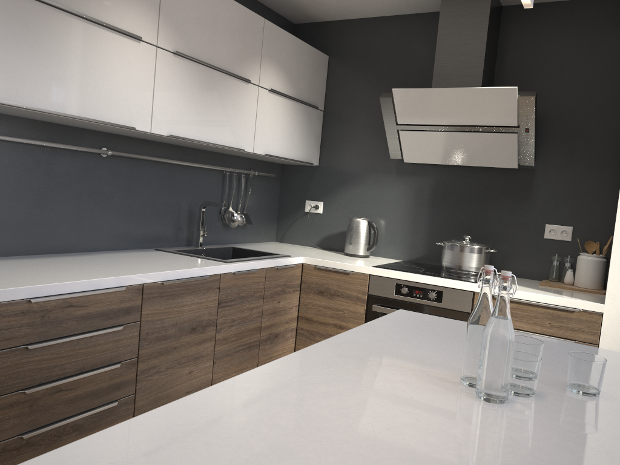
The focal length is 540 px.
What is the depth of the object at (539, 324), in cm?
115.7
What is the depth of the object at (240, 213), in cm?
360.8
